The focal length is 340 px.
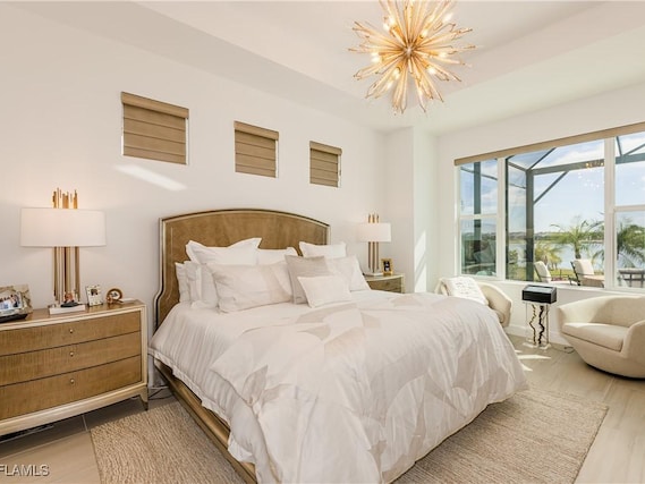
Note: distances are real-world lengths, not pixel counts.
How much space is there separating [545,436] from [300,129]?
3.64 m

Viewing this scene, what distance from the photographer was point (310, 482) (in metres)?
1.29

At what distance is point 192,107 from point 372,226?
2404mm

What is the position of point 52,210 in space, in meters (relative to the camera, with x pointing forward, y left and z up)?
(2.16, 1.69, 0.20)

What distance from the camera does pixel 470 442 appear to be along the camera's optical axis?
205 cm

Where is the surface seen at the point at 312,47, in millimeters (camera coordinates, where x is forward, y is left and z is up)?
(3325, 96, 1928)

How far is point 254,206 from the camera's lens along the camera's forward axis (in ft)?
11.9

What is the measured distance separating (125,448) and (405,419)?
5.58 ft

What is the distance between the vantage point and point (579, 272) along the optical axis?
393 centimetres

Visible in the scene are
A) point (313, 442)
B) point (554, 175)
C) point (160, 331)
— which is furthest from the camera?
point (554, 175)

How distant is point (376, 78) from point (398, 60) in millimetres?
1682

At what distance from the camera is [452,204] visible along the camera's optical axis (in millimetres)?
5011

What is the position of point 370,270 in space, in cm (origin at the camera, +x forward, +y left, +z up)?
(468, -67, -40)

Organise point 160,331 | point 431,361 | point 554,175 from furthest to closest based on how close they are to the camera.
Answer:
point 554,175 → point 160,331 → point 431,361

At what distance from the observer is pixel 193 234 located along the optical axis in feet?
10.1

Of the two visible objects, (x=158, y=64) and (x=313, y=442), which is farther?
(x=158, y=64)

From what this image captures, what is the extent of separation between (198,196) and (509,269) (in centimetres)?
406

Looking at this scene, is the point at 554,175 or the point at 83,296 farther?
the point at 554,175

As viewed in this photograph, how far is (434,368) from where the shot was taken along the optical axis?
1874mm

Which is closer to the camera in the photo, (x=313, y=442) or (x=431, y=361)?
(x=313, y=442)

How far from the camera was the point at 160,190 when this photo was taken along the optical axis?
3.02 meters

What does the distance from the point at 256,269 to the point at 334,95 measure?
7.21 feet

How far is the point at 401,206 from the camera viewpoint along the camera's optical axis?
4831 mm
